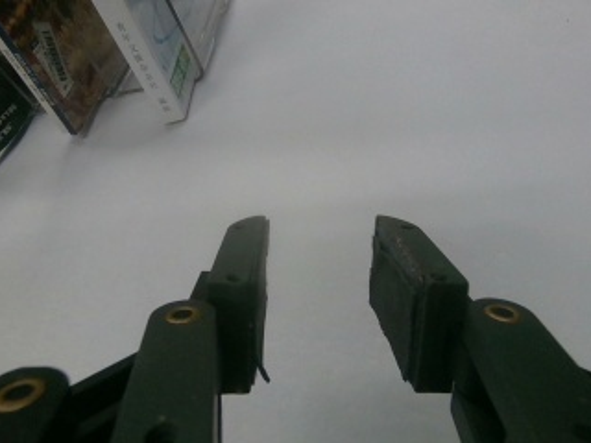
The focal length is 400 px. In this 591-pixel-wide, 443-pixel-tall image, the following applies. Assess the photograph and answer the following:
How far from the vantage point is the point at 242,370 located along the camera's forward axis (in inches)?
2.93

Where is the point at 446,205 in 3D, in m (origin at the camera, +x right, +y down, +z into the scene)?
(0.067, -0.007, 0.181)

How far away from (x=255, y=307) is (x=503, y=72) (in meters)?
0.213

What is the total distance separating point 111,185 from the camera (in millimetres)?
254

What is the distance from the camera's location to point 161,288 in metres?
0.196

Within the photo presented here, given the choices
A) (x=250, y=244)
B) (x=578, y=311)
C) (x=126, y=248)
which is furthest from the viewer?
(x=126, y=248)

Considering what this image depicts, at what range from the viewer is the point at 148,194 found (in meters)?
0.240

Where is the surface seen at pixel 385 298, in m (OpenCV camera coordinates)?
(0.020, 0.017, 0.091)

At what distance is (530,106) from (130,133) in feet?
0.818

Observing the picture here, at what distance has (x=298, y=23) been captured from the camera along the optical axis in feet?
1.021

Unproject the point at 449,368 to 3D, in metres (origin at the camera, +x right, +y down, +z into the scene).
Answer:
(0.028, 0.027, 0.075)

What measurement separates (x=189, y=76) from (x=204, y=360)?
262 mm

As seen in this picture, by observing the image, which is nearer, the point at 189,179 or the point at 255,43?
the point at 189,179

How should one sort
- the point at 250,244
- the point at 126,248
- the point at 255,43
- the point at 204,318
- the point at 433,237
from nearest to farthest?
the point at 204,318, the point at 250,244, the point at 433,237, the point at 126,248, the point at 255,43

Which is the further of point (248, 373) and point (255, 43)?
point (255, 43)

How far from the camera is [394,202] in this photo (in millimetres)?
190

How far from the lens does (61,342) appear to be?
0.193 meters

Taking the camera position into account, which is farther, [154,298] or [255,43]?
[255,43]

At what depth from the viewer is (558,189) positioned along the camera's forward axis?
0.563 ft

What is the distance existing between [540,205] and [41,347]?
0.786ft

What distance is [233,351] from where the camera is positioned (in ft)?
0.242

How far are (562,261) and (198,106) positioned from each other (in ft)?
0.762

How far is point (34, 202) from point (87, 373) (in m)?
0.148
